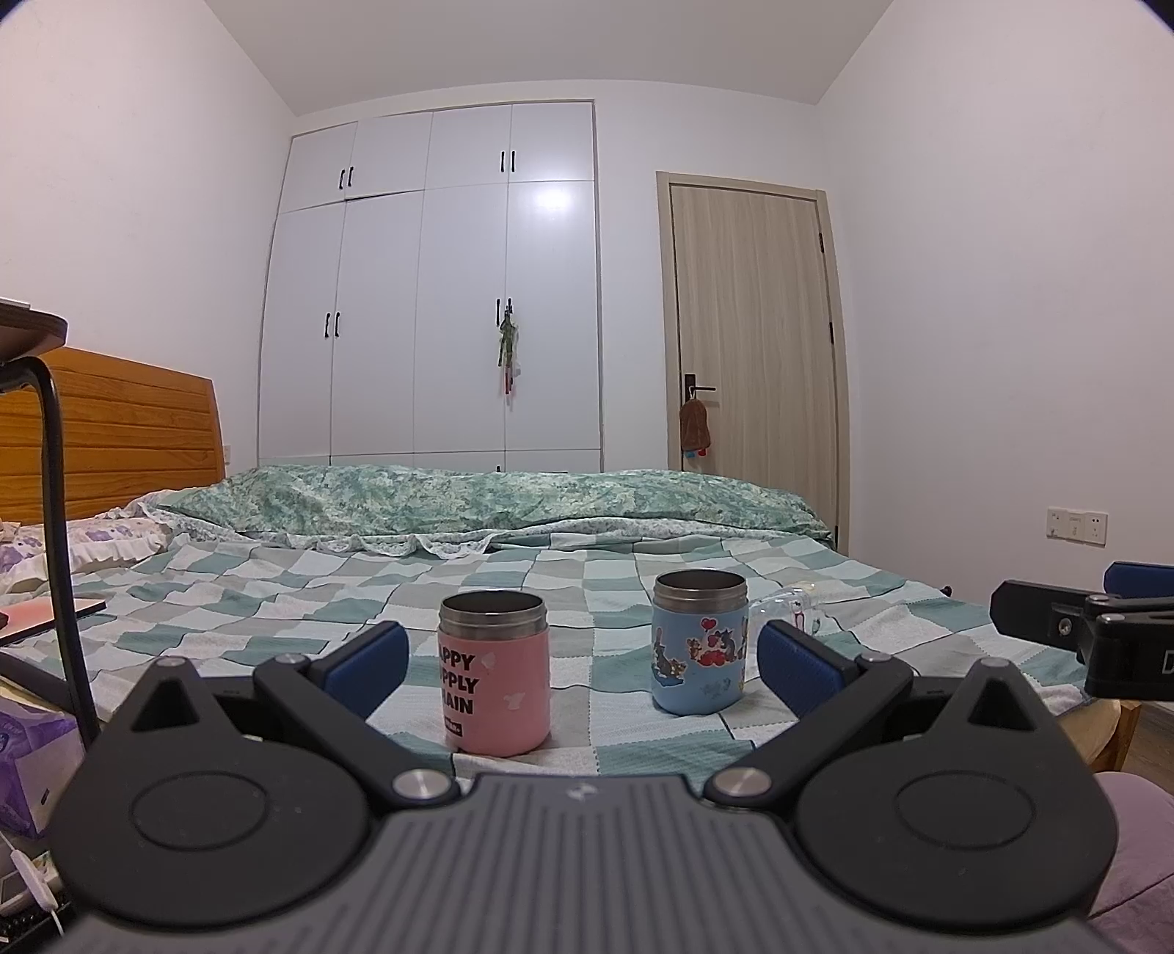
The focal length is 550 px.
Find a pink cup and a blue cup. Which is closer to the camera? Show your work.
Pink cup: at (494, 674), depth ≈ 34.8 cm
Blue cup: at (696, 641), depth ≈ 40.6 cm
Comparison: 34.8 < 40.6
Answer: pink cup
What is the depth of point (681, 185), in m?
2.378
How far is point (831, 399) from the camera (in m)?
2.447
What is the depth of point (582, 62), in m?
2.184
